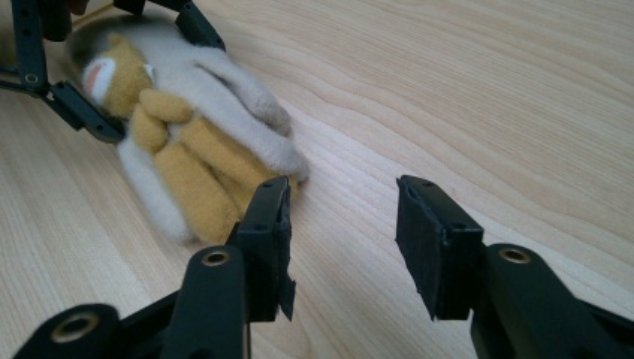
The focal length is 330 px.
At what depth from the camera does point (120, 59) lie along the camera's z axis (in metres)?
0.175

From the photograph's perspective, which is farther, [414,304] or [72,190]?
[72,190]

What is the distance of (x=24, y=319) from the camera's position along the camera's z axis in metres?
0.151

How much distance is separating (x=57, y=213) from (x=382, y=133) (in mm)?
192

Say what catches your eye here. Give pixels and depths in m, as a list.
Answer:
- toy (195, 150): 0.162 m

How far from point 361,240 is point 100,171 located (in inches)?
6.40

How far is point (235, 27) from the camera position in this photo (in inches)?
10.67

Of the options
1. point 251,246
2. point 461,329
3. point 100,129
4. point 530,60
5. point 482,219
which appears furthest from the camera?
point 530,60

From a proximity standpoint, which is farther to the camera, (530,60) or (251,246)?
(530,60)

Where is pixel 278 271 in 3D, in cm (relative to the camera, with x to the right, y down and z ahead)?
(-0.9, 2.1, 7.4)

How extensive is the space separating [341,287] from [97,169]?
165 mm

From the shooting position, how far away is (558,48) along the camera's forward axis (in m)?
0.214

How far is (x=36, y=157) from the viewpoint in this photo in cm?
21.1

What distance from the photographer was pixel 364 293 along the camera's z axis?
5.63 inches

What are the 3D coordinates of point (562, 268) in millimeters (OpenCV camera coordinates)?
(108, 39, 141)

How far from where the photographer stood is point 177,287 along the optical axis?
15.1cm

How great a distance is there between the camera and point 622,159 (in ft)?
0.546

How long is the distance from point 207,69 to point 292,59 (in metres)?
0.076
